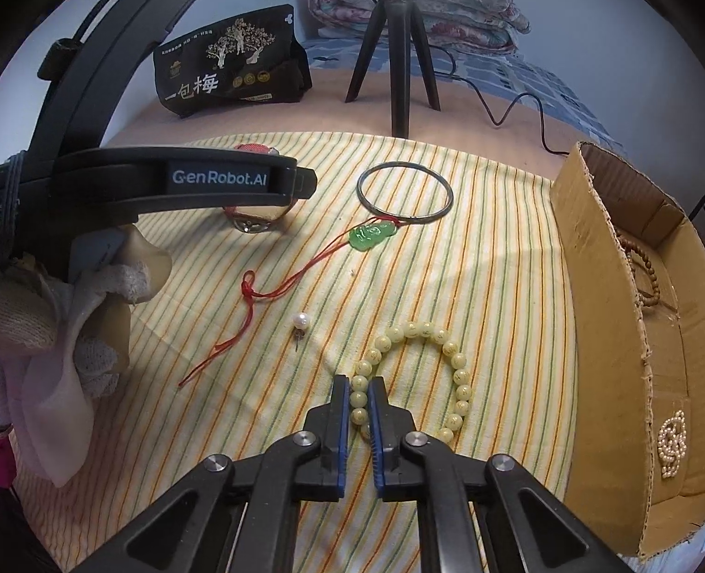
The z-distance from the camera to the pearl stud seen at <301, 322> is 13.6 cm.
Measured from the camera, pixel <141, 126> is 35.1 cm away.
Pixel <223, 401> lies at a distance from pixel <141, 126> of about 53.4 cm.
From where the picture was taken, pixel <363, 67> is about 26.3 cm away.
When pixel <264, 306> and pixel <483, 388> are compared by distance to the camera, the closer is pixel <483, 388>.
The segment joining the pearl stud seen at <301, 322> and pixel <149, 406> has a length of 10.1 cm.
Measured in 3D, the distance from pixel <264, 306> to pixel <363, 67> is 30.1 cm.
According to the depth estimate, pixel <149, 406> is 11.6 cm from the camera.
